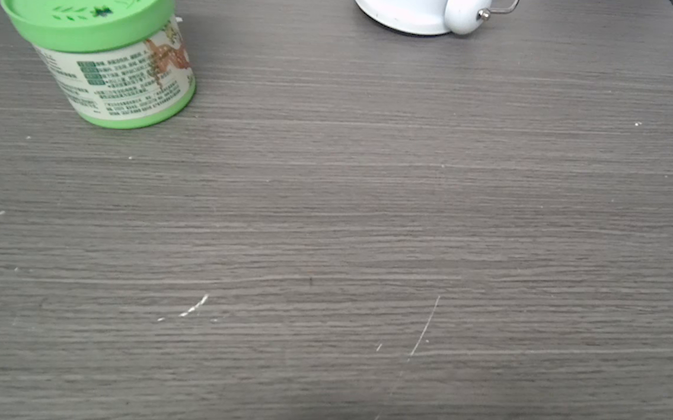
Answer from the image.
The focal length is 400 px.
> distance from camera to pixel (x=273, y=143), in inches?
That's 8.9 in.
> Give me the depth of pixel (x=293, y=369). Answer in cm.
Approximately 14.8 cm.
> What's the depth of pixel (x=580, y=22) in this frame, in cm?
It's 31.2 cm away.
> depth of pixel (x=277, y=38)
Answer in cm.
Approximately 29.4 cm.
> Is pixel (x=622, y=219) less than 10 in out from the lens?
yes
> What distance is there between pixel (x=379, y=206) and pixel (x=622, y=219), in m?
Straight line: 0.125 m.
